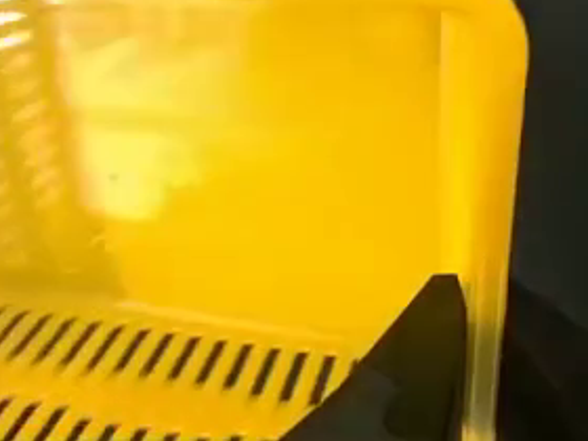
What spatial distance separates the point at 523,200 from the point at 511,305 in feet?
0.27

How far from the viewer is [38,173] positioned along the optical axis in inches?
7.22

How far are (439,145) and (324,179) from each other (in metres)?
0.03

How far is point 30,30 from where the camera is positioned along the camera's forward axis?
0.554ft

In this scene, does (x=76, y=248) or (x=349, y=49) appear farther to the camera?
(x=76, y=248)

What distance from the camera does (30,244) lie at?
19.2cm

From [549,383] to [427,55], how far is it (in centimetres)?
10.0

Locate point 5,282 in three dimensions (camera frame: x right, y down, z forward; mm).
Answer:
(-75, 16, 196)

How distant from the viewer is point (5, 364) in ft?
0.59

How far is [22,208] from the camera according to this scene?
18.7 centimetres

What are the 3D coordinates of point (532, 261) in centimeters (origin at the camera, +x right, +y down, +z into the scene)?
(6.3, 1.1, 17.2)

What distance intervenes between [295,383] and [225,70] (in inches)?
3.08

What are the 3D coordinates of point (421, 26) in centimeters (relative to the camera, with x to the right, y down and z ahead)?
(2.9, -4.4, 14.9)

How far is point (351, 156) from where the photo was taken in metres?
0.17

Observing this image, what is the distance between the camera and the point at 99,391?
0.17 metres

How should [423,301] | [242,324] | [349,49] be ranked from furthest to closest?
[242,324] > [349,49] > [423,301]

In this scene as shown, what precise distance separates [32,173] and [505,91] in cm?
14.3

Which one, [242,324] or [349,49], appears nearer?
[349,49]

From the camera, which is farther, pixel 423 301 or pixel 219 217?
pixel 219 217

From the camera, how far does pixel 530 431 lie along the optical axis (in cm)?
7.4

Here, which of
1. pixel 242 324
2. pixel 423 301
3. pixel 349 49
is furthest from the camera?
pixel 242 324

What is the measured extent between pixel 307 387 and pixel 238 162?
0.06 metres

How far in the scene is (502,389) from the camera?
0.09 metres
